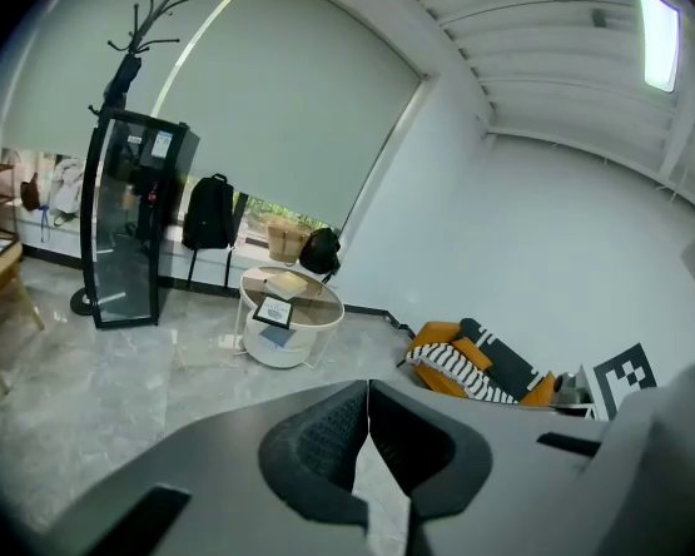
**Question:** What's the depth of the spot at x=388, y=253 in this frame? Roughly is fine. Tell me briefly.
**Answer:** Looks like 2.0 meters.

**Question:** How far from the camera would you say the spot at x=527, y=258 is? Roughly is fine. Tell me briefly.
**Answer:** Looks like 1.3 meters.

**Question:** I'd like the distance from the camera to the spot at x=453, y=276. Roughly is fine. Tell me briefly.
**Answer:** 1.9 meters or so.

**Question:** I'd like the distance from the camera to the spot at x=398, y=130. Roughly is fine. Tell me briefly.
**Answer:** It's roughly 1.5 meters from the lens.

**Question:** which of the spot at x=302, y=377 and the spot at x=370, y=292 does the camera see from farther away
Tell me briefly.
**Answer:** The spot at x=370, y=292, I'd say.

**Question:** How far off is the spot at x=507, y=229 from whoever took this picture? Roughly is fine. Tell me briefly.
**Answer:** Roughly 1.5 meters.

